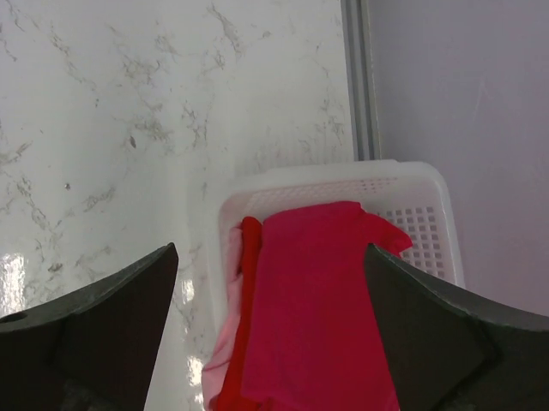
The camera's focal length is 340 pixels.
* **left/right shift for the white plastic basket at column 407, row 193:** Right 0.159 m
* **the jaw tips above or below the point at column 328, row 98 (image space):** Below
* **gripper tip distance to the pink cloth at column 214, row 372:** 0.148 m
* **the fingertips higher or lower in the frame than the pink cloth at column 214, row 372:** Higher
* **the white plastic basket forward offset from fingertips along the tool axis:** 0.182 m
